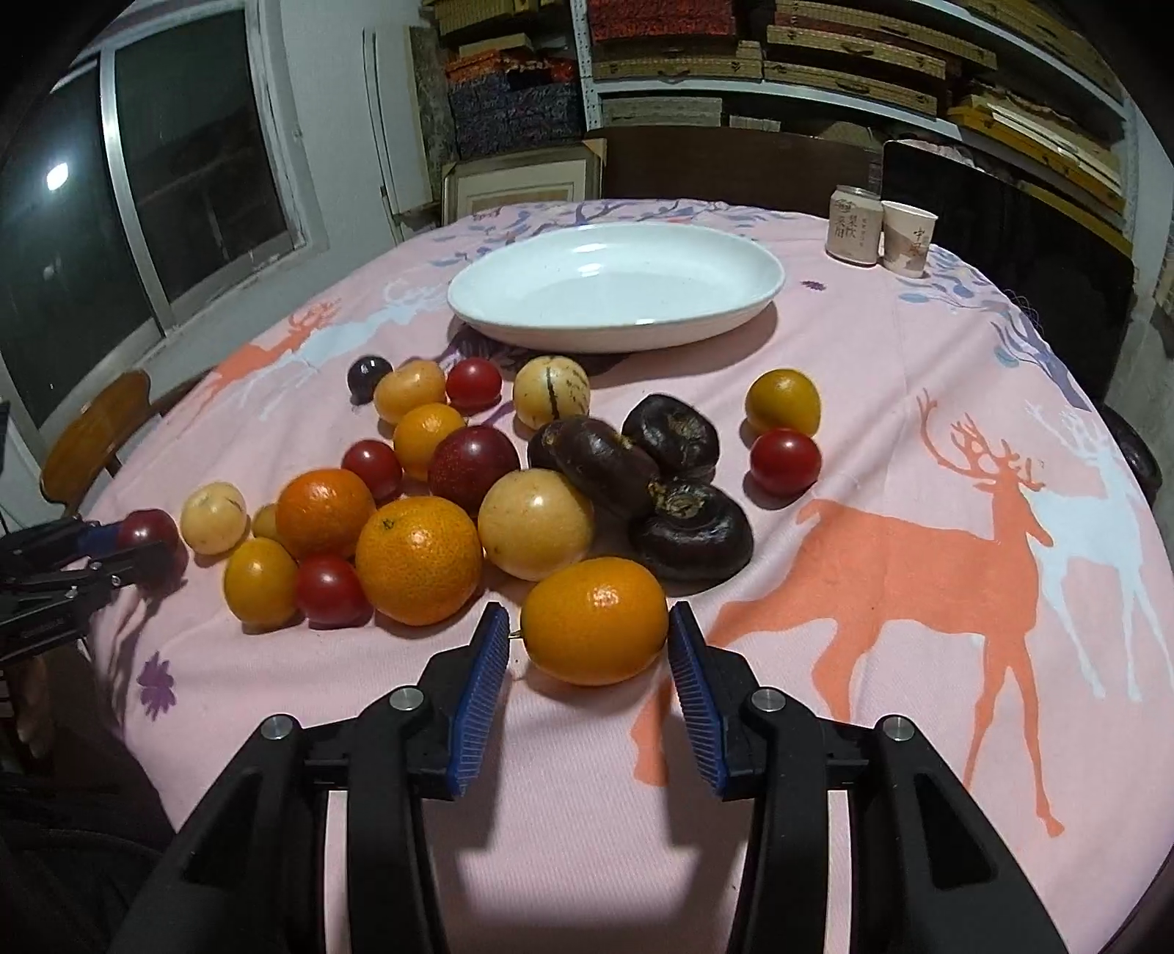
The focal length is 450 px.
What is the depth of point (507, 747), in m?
0.12
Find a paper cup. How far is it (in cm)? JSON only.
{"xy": [908, 237], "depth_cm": 34.9}
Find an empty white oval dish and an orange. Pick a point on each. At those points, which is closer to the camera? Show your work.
Empty white oval dish: at (617, 283), depth ≈ 34.5 cm
Orange: at (595, 621), depth ≈ 11.1 cm
Comparison: 11.1 < 34.5
Closer to the camera: orange
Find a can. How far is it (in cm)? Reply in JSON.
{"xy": [853, 224], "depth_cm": 36.9}
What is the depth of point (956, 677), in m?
0.11
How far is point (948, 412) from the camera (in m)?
0.21
